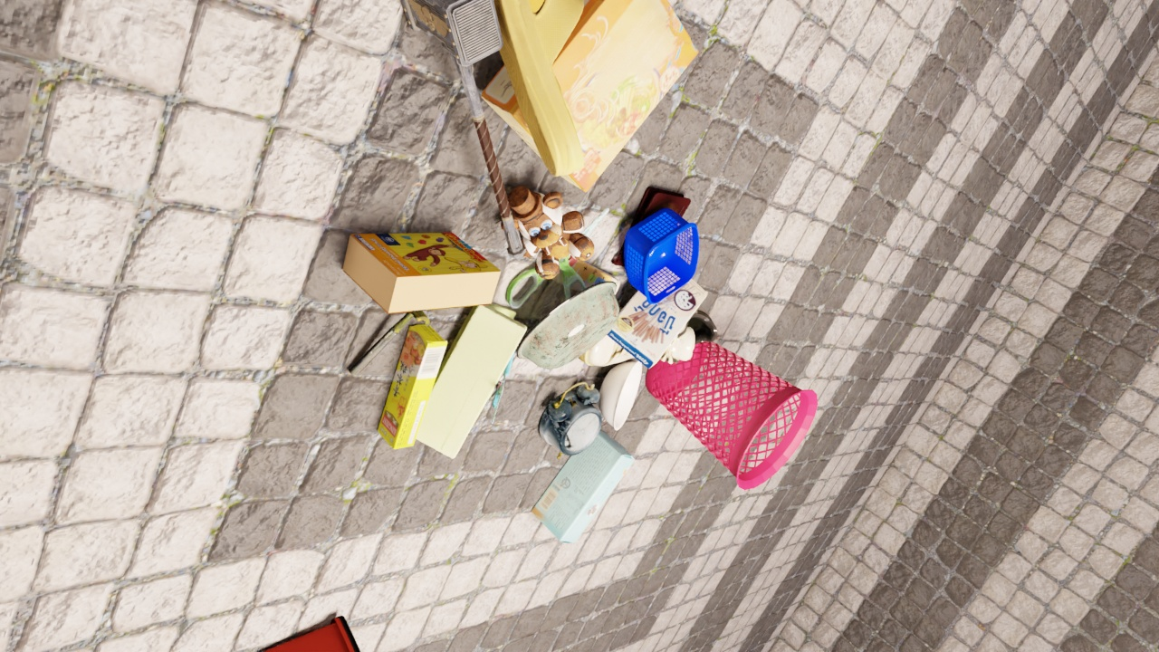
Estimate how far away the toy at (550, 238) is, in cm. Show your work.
Edges: (515, 186), (554, 277)
Real size across the line of sight ≈ 11.4 cm
Size in pixels = √((554 − 515)² + (277 − 186)²) = 99 px
Focal length ≈ 830 px
Distance from the camera = focal length × real size ÷ size in pixels = 830 × 11.4 ÷ 99 = 95.6 cm
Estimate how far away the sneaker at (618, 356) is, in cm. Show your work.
Edges: (583, 363), (716, 325)
Real size across the line of sight ≈ 20.0 cm
Size in pixels = √((716 − 583)² + (363 − 325)²) = 138 px
Distance from the camera = focal length × real size ÷ size in pixels = 830 × 20.0 ÷ 138 = 120.3 cm
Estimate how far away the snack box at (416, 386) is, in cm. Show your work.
Edges: (430, 325), (393, 448)
Real size across the line of sight ≈ 14.8 cm
Size in pixels = √((430 − 393)² + (448 − 325)²) = 128 px
Distance from the camera = focal length × real size ÷ size in pixels = 830 × 14.8 ÷ 128 = 96.0 cm
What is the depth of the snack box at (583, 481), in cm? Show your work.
Edges: (615, 441), (550, 531)
Real size across the line of sight ≈ 17.8 cm
Size in pixels = √((615 − 550)² + (531 − 441)²) = 111 px
Distance from the camera = focal length × real size ÷ size in pixels = 830 × 17.8 ÷ 111 = 133.1 cm
